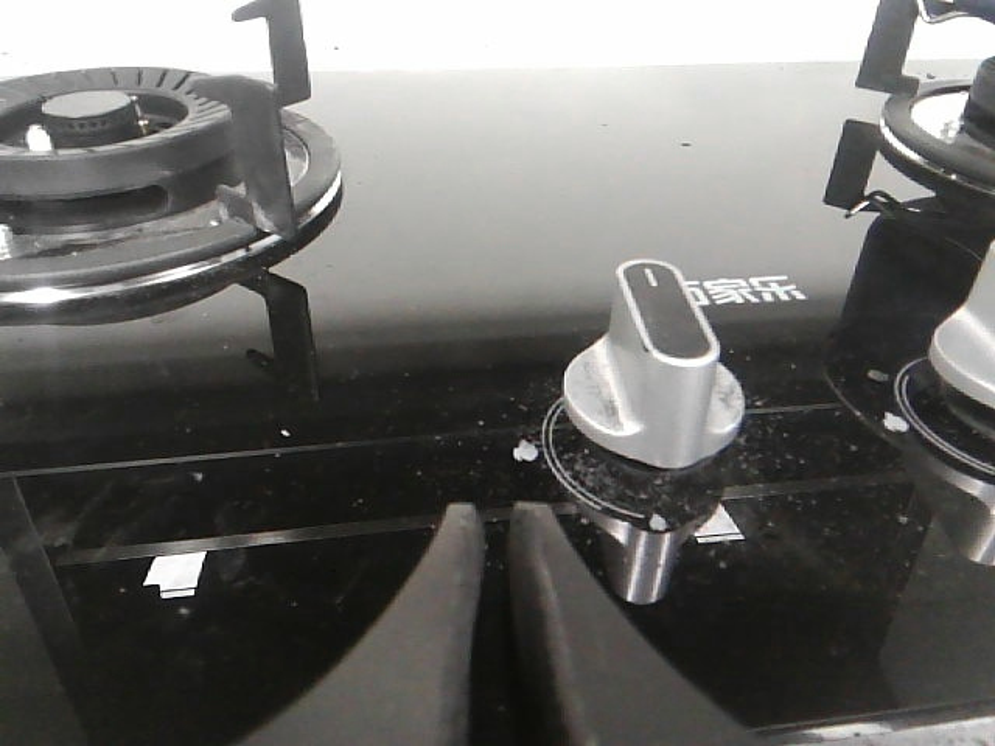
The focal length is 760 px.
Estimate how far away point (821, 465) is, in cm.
18.3
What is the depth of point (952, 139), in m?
0.348
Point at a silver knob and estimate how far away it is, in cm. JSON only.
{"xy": [650, 395], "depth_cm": 16.0}
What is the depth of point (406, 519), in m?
0.166
